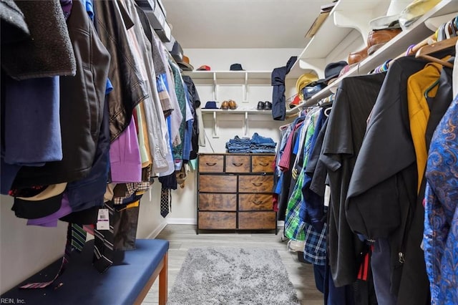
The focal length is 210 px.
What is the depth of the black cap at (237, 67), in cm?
261.7
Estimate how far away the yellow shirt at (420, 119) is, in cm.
60.0
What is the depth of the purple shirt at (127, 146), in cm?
65.4
